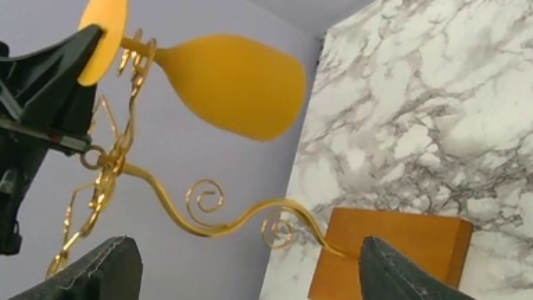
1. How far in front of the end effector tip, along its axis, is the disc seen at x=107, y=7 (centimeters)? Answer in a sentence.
For the fingertips to be even with the disc seen at x=107, y=7, the arm must advance 25.2 centimeters.
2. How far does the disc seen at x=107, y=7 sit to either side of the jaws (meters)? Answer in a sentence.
Lining my fingers up with the disc seen at x=107, y=7 takes a sideways move of 0.103 meters left.
